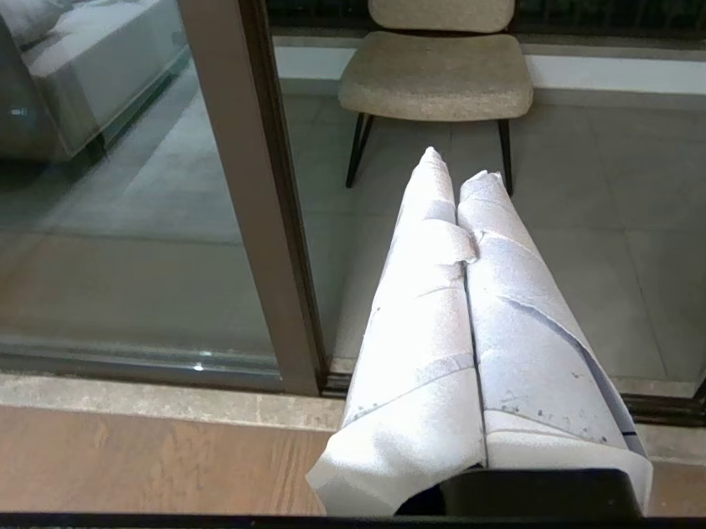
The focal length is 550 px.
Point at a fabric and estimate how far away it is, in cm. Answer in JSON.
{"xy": [416, 78], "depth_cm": 180.3}
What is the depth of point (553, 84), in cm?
242.0
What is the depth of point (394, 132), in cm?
218.5
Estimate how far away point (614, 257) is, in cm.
172.2
